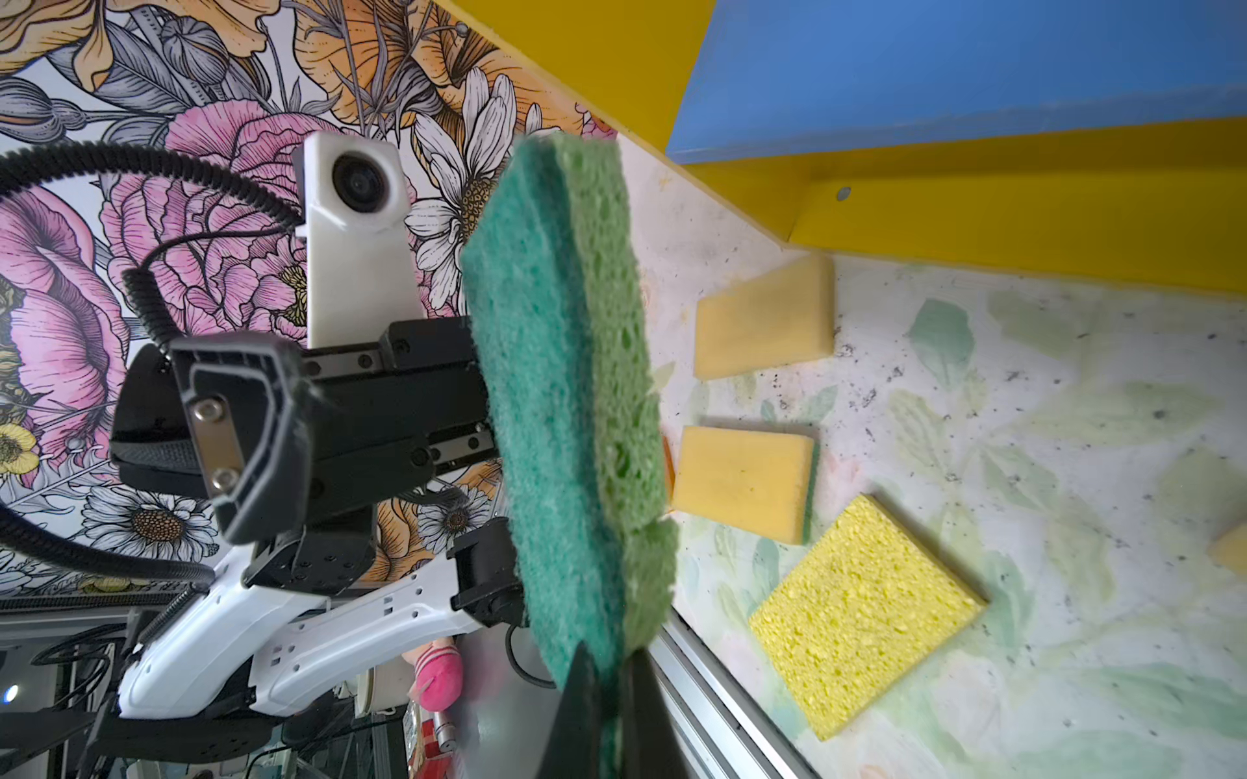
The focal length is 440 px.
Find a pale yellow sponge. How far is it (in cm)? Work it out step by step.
Pixel: (868, 604)
Edges: (787, 685), (923, 550)
Apparent size = √((923 - 787)² + (685 - 550)²) = 192 px
Physical size ≈ 11.9 cm
Depth = focal length × physical size / apparent size = 440 × 11.9 / 192 = 27.3 cm
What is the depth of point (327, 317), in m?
0.18
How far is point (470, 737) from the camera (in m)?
0.68
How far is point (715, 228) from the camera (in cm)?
42.5
